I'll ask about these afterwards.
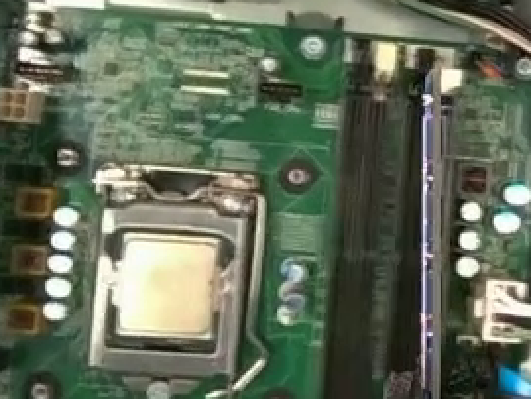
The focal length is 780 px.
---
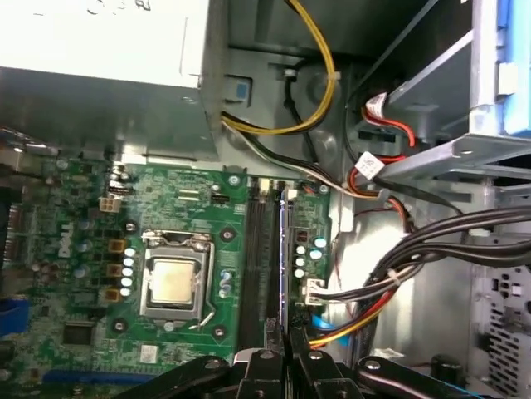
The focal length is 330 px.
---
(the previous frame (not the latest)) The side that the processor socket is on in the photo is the left.
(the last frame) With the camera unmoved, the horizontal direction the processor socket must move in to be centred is right.
